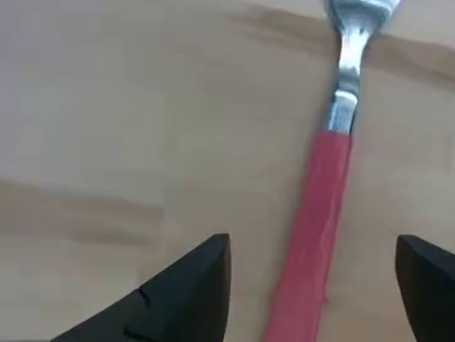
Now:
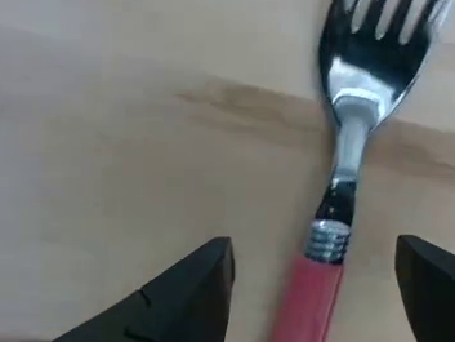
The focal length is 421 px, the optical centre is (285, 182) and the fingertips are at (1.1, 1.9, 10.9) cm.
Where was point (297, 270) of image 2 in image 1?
[317, 143]
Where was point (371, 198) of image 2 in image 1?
[371, 91]
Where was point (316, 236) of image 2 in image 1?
[330, 113]
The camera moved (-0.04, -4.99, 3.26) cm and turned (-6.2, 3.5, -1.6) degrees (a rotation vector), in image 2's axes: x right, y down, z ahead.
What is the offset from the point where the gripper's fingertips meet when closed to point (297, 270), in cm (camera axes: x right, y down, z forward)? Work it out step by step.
In image 1: (317, 143)
Lens distortion: small
Corrected for the turn = (317, 143) rotated by (6.2, -3.5, 1.6) degrees = (293, 97)
Shift in y = 97 - 270 = -173 px
Pixels from centre = 97 - 182 = -85 px
Depth = (focal length * move down - pixels from centre * move ahead) / shift = (421 * (-4.99) - (-85) * 3.26) / (-173) = (-2100.79 - (-277.1)) / (-173) = -1823.69 / (-173) = 10.5 cm
Right of the camera = (x - centre x) * depth / focal length = (297 - 285) * 10.5 / 421 = 0.3 cm
Down from the camera = (y - centre y) * depth / focal length = (270 - 182) * 10.5 / 421 = 2.2 cm
Offset = (right, down, depth) - fingertips = (0.3, 2.2, 10.5) - (1.1, 1.9, 10.9) = (-0.8, 0.3, -0.4) cm
Between the fingers? yes
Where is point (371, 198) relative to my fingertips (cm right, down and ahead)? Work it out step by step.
In image 1: (371, 91)
Lens distortion: small
Corrected for the turn = (371, 91) rotated by (6.2, -3.5, 1.6) degrees = (350, 45)
Shift in y = 45 - 198 = -153 px
Pixels from centre = 45 - 182 = -137 px
Depth = (focal length * move down - pixels from centre * move ahead) / shift = (421 * (-4.99) - (-137) * 3.26) / (-153) = (-2100.79 - (-446.62)) / (-153) = -1654.17 / (-153) = 10.8 cm
Right of the camera = (x - centre x) * depth / focal length = (371 - 285) * 10.8 / 421 = 2.2 cm
Down from the camera = (y - centre y) * depth / focal length = (198 - 182) * 10.8 / 421 = 0.4 cm
Offset = (right, down, depth) - fingertips = (2.2, 0.4, 10.8) - (1.1, 1.9, 10.9) = (1.1, -1.5, -0.1) cm
Between the fingers? maybe
